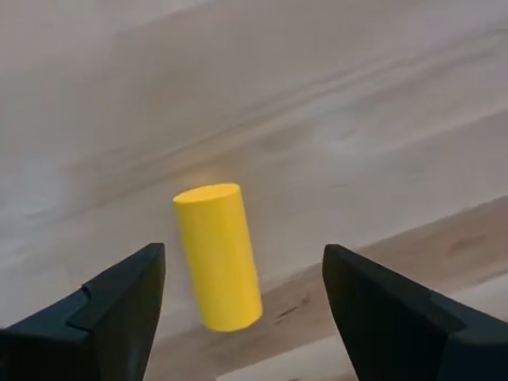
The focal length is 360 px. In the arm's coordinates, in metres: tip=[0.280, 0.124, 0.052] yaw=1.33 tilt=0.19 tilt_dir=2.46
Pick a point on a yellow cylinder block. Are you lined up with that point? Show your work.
Yellow cylinder block: pixel (218, 257)
Where the gripper would land: (234, 229)
Offset right in the picture ~ -0.007 m
Offset up in the picture ~ -0.012 m
Picture right, in the arm's axes = (cos(yaw), sin(yaw)) = (cos(1.33), sin(1.33)) = (0.238, 0.971)
Picture up, in the arm's axes = (-sin(yaw), cos(yaw)) = (-0.971, 0.238)
Move = offset right * picture right + offset up * picture up = -0.007 * (0.238, 0.971) + (-0.012) * (-0.971, 0.238) = (0.010, -0.010) m
Goal = tip + move = (0.280, 0.124) + (0.010, -0.010) = (0.290, 0.114) m
Distance to move = sqrt(0.010**2 + (-0.010)**2) = 0.014 m
Lined up (within 0.02 m)? 0.014 < 0.02, so yes
